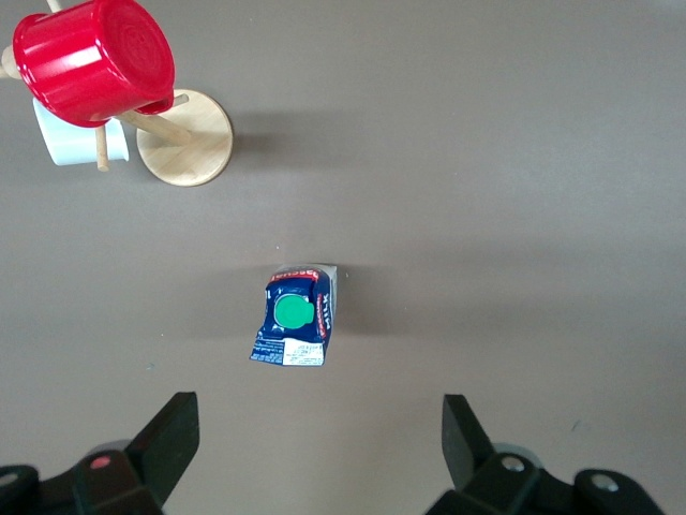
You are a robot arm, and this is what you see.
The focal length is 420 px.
### Would the green cap at 294,311 be close enough for the gripper fingertips to reach if they can move at most 0.4 m in a straight line? Write 1 for yes and 0 for no.
1

### How should the gripper move laterally to line up with the red cup: to the right or to the left?
Left.

### The red cup stays where it is. Does the green cap at 294,311 need to move up or down in the image to get there?
Up.

